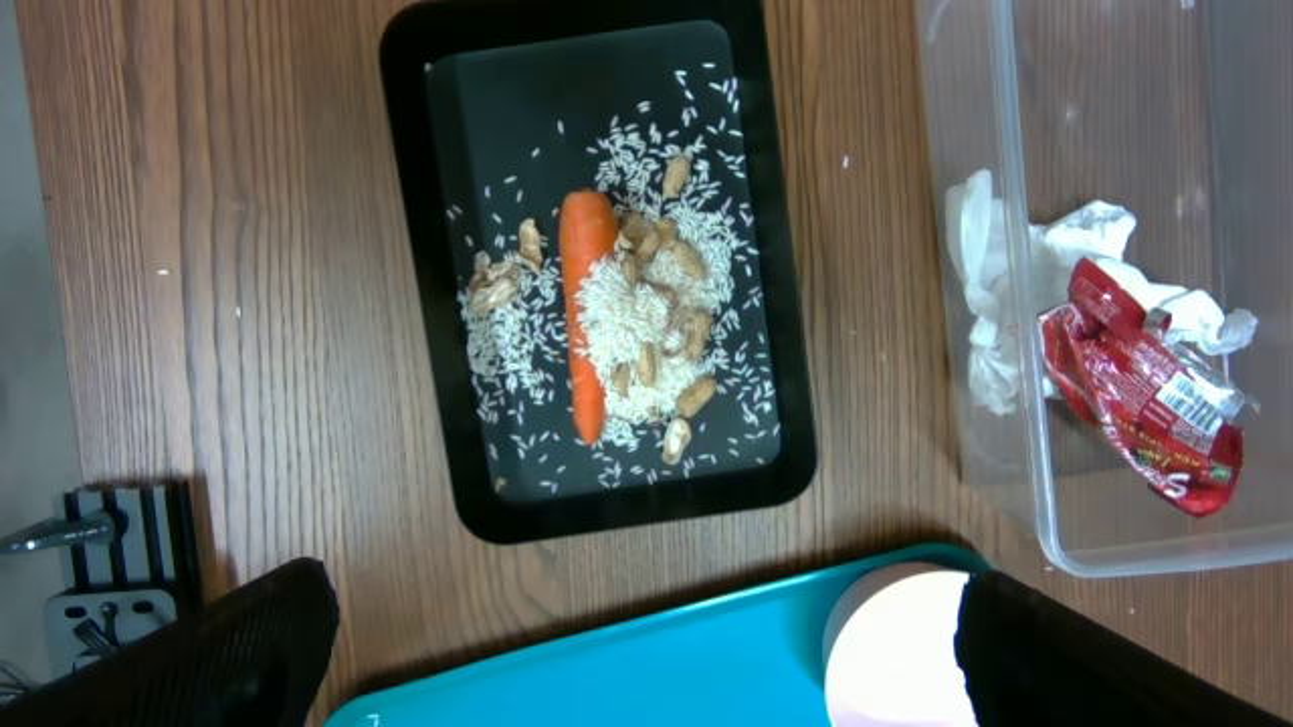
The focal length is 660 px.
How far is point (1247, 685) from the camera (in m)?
0.391
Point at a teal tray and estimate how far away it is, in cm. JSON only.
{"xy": [712, 663], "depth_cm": 38.1}
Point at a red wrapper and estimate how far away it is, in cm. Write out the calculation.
Location: (1142, 390)
Edge pixels: (1060, 305), (1238, 482)
Apparent size = √((1238 − 1060)² + (482 − 305)²) = 251 px
Actual size ≈ 11.9 cm
Distance = focal length × actual size / apparent size = 660 × 11.9 / 251 = 31.3 cm
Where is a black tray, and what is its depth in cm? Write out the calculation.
Location: (437, 31)
Edge pixels: (419, 280), (786, 230)
Apparent size = √((786 − 419)² + (280 − 230)²) = 370 px
Actual size ≈ 20.1 cm
Distance = focal length × actual size / apparent size = 660 × 20.1 / 370 = 35.9 cm
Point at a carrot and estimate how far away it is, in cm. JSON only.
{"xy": [590, 229], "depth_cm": 33.0}
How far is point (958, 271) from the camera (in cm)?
34.0
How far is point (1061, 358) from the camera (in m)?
0.306
